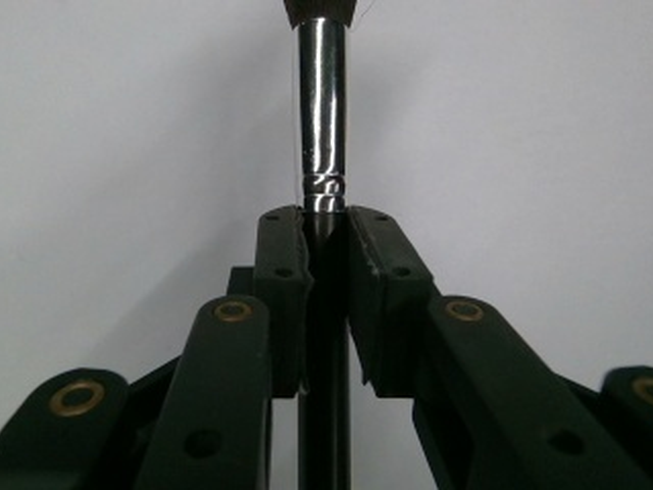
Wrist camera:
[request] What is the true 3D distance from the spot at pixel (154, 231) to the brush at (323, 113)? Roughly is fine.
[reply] 0.07 m
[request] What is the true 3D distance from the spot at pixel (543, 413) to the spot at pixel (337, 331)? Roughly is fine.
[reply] 0.04 m
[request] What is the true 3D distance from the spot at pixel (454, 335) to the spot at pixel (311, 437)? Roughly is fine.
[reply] 0.04 m
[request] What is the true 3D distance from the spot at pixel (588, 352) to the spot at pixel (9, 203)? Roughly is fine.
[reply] 0.19 m
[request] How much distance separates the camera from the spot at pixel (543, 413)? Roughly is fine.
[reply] 0.05 m
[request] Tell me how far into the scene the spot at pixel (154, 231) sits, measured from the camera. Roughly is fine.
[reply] 0.14 m
